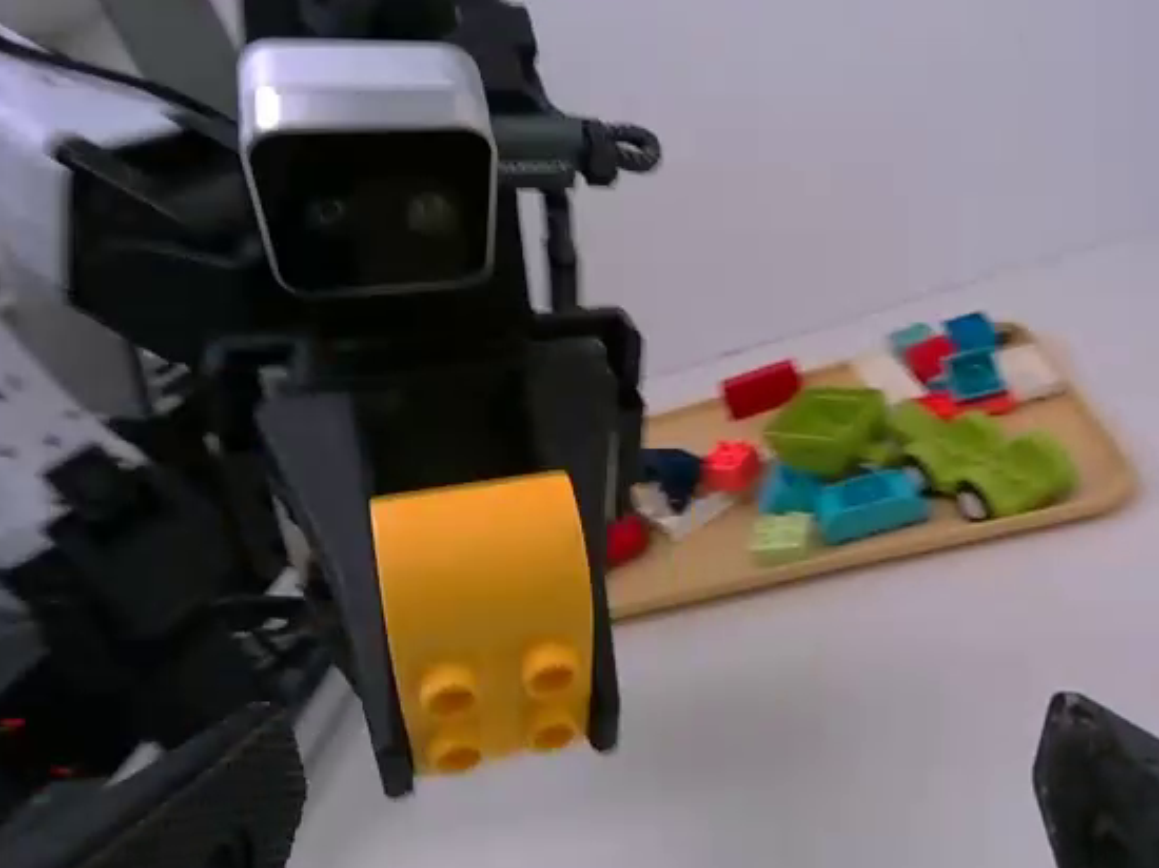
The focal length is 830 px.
Is less or more of the green car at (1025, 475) found on the photo's left half than on its right half?
A) less
B) more

A) less

Scanning the image like a line of Arabic text, which would you come to first, the block at (768, 388) or the green car?
A) the block
B) the green car

B) the green car

Which would a tape measure from the camera show a smaller reading for, the block at (768, 388) or the green car?
A) the green car
B) the block

A) the green car

Suppose a depth sensor read the block at (768, 388) as exactly as far away as the green car, and the reading for the green car was accurate. Was the reading for the block at (768, 388) too high or too low?
A) too high
B) too low

B) too low

